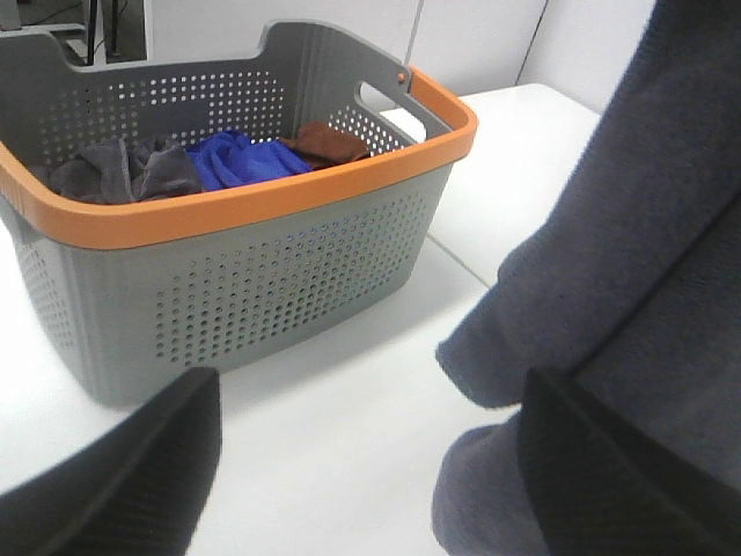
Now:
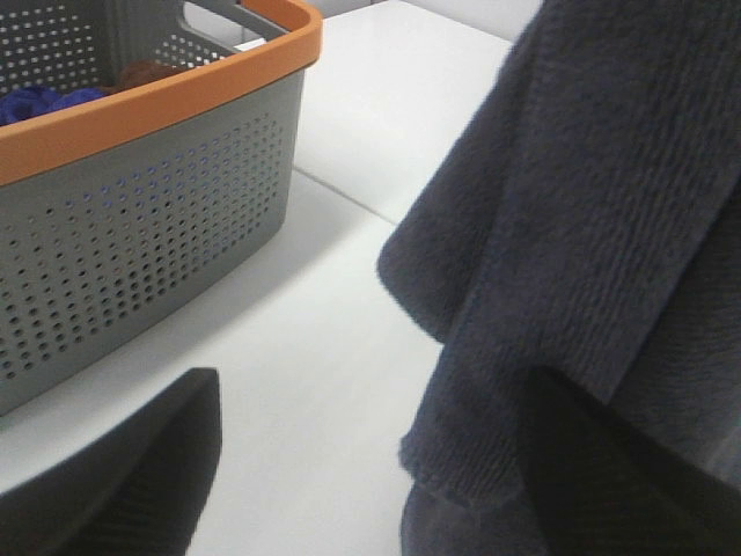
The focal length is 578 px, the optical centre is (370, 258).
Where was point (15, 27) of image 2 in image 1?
[230, 84]
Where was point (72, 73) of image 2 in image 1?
[262, 124]
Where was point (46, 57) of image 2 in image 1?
[247, 109]
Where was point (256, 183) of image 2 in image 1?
[395, 246]
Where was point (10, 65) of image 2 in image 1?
[220, 112]
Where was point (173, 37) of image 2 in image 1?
[346, 108]
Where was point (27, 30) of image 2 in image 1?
[238, 87]
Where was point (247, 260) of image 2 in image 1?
[370, 305]
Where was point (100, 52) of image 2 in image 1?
[286, 110]
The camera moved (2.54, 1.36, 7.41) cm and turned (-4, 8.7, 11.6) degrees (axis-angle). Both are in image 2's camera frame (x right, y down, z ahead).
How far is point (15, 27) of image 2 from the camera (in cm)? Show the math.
Same point in image 1: (230, 84)
Lens distortion: small
Without the rotation = (230, 84) rotated by (4, -8.7, -11.6) degrees = (89, 72)
Disparity in x = 89 - 15 = 74 px
Pixels from centre = 89 - 370 = -281 px
Depth = (focal length * move right - pixels from centre * move ahead) / disparity = (578 * 2.54 - (-281) * 7.41) / 74 = (1468.12 - (-2082.21)) / 74 = 3550.33 / 74 = 48.0 cm
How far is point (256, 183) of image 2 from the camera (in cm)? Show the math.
Same point in image 1: (395, 246)
Lens distortion: small
Without the rotation = (395, 246) rotated by (4, -8.7, -11.6) degrees = (300, 210)
Disparity in x = 300 - 256 = 44 px
Pixels from centre = 300 - 370 = -70 px
Depth = (focal length * move right - pixels from centre * move ahead) / disparity = (578 * 2.54 - (-70) * 7.41) / 44 = (1468.12 - (-518.7)) / 44 = 1986.82 / 44 = 45.2 cm
